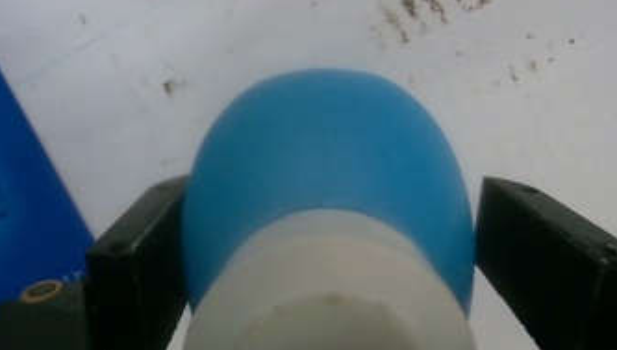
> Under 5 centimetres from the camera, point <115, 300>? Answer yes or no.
no
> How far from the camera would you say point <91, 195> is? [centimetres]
The camera is 23.6 centimetres from point <91, 195>.
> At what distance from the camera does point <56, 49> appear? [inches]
Roughly 8.7 inches.
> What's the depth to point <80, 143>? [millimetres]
It's roughly 231 millimetres from the lens.
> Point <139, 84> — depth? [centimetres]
22.3 centimetres from the camera.
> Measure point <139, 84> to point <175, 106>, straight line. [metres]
About 0.023 metres.
